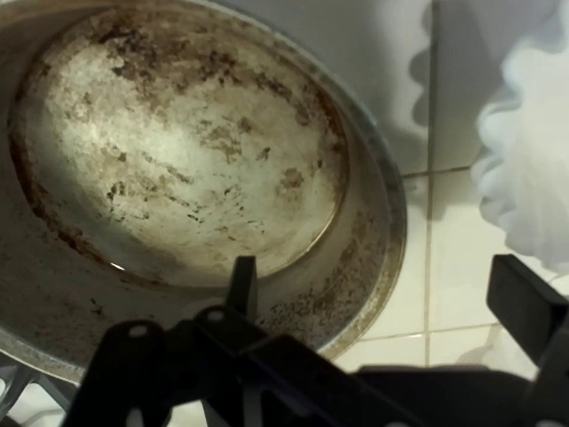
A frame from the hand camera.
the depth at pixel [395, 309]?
24.5 cm.
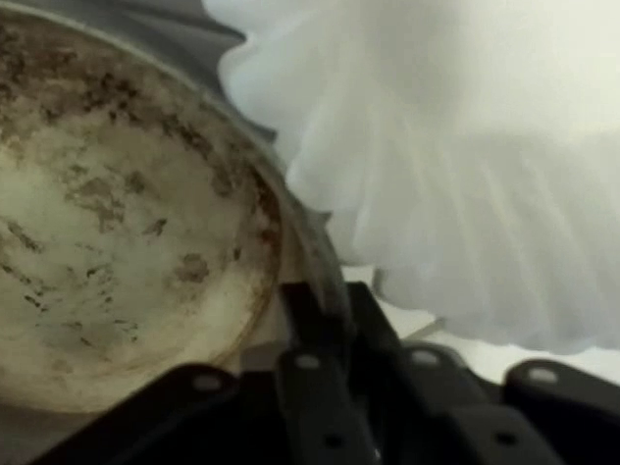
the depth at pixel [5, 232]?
18.7 cm.
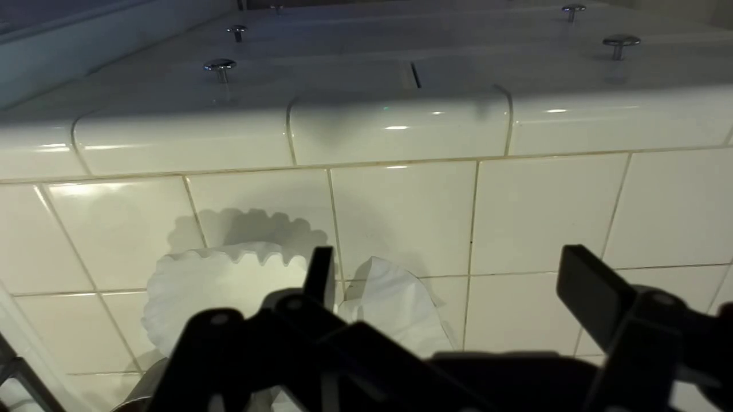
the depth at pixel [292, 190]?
32.6 cm.
